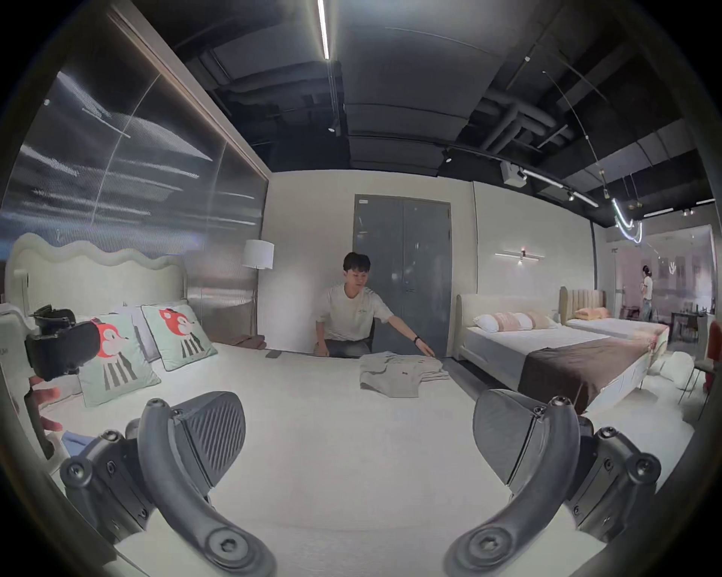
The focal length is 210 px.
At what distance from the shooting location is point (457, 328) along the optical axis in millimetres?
2800

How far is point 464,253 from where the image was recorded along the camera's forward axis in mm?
2920

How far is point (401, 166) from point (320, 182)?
1.216m

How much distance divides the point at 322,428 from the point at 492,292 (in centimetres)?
317.6

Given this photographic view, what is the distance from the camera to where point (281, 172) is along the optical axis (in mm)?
2930

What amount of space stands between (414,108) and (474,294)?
2.481 m

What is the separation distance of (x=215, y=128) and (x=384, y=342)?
11.069ft

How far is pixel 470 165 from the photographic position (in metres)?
2.945

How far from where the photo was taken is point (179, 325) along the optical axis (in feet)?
3.104

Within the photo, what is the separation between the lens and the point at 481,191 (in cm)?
289.6

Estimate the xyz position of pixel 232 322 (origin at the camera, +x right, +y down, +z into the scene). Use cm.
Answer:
(-152.2, 38.5, 224.2)

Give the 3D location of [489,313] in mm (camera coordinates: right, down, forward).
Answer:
(1802, 333, 2656)

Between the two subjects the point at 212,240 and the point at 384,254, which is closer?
the point at 212,240

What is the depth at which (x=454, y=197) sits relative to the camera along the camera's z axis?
9.579ft

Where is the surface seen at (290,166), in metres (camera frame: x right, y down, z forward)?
(-1.115, -1.964, 2.935)

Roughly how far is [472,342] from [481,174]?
276.3cm

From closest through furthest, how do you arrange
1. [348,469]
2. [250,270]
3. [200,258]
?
[348,469], [200,258], [250,270]

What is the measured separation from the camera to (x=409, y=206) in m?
2.924

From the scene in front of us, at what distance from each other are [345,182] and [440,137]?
150.2 centimetres

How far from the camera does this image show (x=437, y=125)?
180.5 cm

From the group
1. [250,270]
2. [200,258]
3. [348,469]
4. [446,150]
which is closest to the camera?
[348,469]

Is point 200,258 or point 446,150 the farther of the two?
point 446,150

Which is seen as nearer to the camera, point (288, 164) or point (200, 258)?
point (200, 258)
